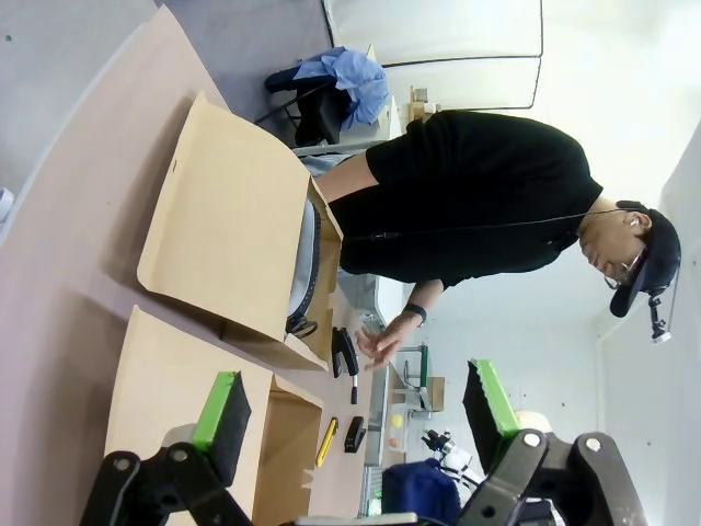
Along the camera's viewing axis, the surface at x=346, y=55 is 1.99 m out.
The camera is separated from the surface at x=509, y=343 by 4.19 m.
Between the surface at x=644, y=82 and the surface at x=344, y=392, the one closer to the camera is the surface at x=344, y=392.
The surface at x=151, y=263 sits 0.33 m from the camera.
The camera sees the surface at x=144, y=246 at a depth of 0.32 m.
